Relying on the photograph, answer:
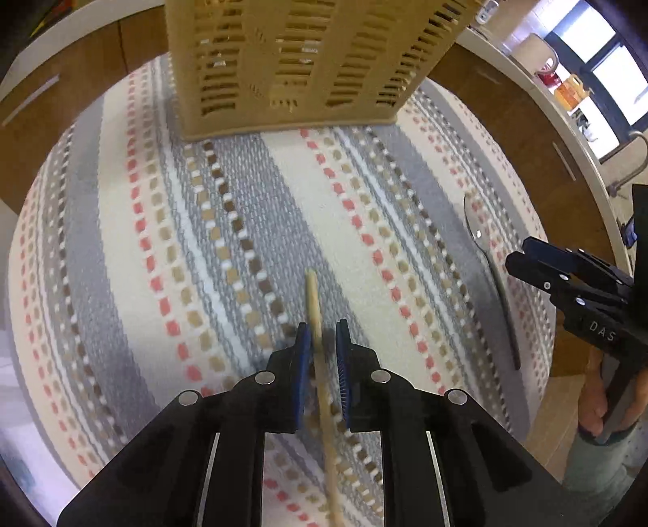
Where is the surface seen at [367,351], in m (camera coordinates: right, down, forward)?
(0.018, 0.034, 0.096)

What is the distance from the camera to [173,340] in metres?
0.110

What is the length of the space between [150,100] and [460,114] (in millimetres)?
349

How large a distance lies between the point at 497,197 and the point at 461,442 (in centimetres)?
26.2

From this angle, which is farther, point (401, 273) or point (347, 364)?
point (401, 273)

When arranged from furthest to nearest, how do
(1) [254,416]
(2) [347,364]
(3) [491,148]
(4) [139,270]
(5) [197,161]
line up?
(3) [491,148], (5) [197,161], (4) [139,270], (2) [347,364], (1) [254,416]

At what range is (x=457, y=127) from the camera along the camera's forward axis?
0.760 ft

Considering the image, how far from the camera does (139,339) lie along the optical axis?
4.09 inches

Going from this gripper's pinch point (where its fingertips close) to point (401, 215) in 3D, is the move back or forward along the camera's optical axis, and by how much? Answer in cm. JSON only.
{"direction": "forward", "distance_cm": 3.8}

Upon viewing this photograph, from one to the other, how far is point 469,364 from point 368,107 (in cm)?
21.4

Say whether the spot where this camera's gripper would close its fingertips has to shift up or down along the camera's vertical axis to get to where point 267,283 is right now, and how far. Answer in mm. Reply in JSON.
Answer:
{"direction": "up", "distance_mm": 27}

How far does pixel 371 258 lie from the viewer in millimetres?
153

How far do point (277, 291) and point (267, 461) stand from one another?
0.099m

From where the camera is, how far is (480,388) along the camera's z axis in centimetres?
15.3

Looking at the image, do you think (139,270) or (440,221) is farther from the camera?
(440,221)

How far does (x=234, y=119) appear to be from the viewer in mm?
137

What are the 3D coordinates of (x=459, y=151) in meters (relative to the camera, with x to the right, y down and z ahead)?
(0.145, -0.126, 0.216)

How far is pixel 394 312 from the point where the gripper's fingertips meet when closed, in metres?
0.048

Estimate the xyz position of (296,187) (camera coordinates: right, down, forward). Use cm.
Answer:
(-1.7, -5.1, 15.1)

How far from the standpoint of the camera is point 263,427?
6.3 centimetres

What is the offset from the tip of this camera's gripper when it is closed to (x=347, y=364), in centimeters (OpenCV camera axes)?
(0.9, 0.1, -4.1)

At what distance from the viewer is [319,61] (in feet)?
0.356

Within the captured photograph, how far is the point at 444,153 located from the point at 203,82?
215 mm

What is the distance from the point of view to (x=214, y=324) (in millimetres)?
119

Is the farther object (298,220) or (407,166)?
(407,166)

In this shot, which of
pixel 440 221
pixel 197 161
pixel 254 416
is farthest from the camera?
pixel 440 221
